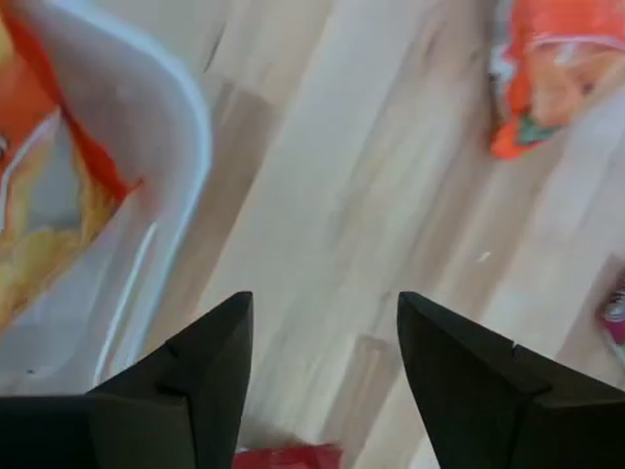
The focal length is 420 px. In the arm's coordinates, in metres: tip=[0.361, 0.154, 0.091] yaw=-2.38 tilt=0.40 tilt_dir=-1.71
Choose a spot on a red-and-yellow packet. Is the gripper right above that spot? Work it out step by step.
Red-and-yellow packet: pixel (576, 44)
Spot straight below the gripper: (244, 260)
Offset right in the picture ≈ 0.149 m
Offset up in the picture ≈ 0.100 m
Picture right, in the arm's axes = (cos(yaw), sin(yaw)) = (cos(-2.38), sin(-2.38)) = (-0.724, -0.690)
Picture up, in the arm's axes = (-sin(yaw), cos(yaw)) = (0.690, -0.724)
Move = offset right · picture right + offset up · picture up = 0.149 · (-0.724, -0.690) + 0.100 · (0.690, -0.724) = (-0.039, -0.175) m
New position = tip + move = (0.361, 0.154) + (-0.039, -0.175) = (0.322, -0.021) m
Distance to move = √((-0.039)² + (-0.175)²) = 0.179 m
Lined up (within 0.02 m)? 0.179 ≥ 0.02, so no
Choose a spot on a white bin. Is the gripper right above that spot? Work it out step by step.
White bin: pixel (72, 340)
Spot straight below the gripper: (244, 260)
Offset right in the picture ≈ -0.076 m
Offset up in the picture ≈ -0.031 m
Picture right, in the arm's axes = (cos(yaw), sin(yaw)) = (cos(-2.38), sin(-2.38)) = (-0.724, -0.690)
Picture up, in the arm's axes = (-sin(yaw), cos(yaw)) = (0.690, -0.724)
Move = offset right · picture right + offset up · picture up = -0.076 · (-0.724, -0.690) + (-0.031) · (0.690, -0.724) = (0.034, 0.075) m
New position = tip + move = (0.361, 0.154) + (0.034, 0.075) = (0.395, 0.229) m
Distance to move = √(0.034² + 0.075²) = 0.082 m
Lined up (within 0.02 m)? 0.082 ≥ 0.02, so no
